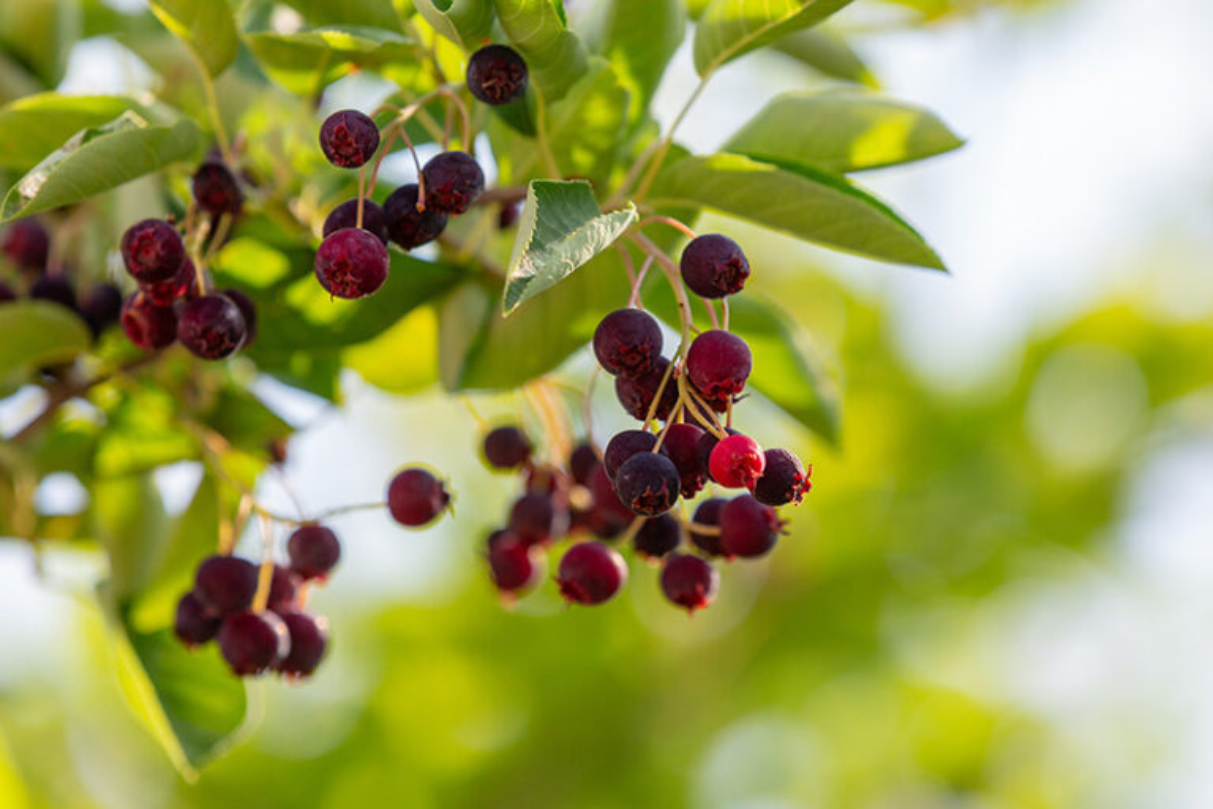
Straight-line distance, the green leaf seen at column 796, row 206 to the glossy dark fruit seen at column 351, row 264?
6.5 cm
